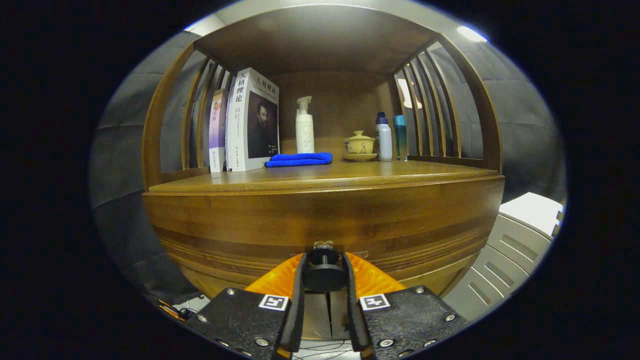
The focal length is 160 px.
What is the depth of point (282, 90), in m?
0.425
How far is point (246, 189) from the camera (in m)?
0.144
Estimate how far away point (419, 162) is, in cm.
32.2
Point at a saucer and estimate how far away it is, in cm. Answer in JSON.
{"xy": [361, 158], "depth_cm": 36.2}
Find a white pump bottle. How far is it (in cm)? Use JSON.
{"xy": [304, 128], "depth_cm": 36.0}
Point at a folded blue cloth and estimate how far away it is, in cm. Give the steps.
Location: (299, 159)
Edge pixels: (268, 161), (332, 158)
Apparent size = √((332 - 268)² + (161 - 158)²) = 64 px
Actual size ≈ 13.8 cm
Distance = focal length × actual size / apparent size = 160 × 13.8 / 64 = 34.5 cm
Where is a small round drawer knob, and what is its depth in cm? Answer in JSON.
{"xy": [324, 275], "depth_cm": 10.7}
